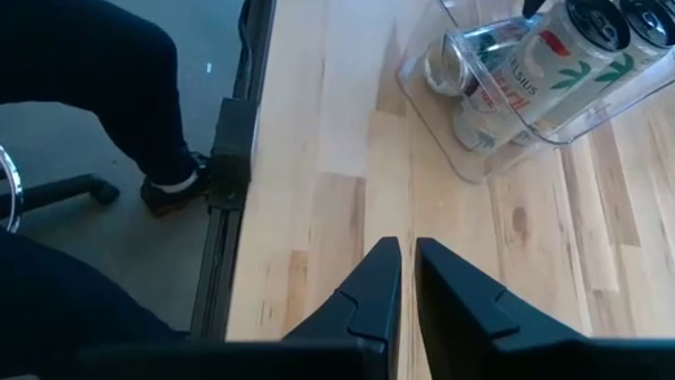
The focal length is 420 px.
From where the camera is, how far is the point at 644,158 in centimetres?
46.7

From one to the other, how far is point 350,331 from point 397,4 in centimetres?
44.8

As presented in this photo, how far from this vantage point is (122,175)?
1147 millimetres

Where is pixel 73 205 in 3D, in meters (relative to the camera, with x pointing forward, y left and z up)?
(1.090, 0.649, -0.038)

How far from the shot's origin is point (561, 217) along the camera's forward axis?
401 millimetres

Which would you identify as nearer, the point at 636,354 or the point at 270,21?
the point at 636,354

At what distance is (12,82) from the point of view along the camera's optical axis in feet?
1.766

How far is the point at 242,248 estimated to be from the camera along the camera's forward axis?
31.0cm

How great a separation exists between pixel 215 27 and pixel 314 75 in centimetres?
115.7

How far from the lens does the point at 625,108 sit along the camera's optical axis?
48.7cm

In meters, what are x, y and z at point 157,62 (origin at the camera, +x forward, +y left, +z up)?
(0.663, 0.274, 0.195)

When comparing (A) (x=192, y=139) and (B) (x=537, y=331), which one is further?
(A) (x=192, y=139)

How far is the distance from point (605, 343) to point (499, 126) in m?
0.345

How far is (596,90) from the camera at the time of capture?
29.6 cm

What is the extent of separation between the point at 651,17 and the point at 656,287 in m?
0.274

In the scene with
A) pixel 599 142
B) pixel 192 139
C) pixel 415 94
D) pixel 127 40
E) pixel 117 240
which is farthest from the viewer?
pixel 192 139

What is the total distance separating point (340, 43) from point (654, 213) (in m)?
0.391

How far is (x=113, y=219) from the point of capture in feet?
3.612

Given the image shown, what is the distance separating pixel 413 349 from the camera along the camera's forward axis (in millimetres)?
315

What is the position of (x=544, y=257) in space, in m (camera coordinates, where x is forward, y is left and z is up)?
(0.377, -0.193, -0.063)

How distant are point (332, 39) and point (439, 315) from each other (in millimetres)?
365

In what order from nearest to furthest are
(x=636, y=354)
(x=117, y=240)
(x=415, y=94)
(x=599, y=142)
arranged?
1. (x=636, y=354)
2. (x=415, y=94)
3. (x=599, y=142)
4. (x=117, y=240)
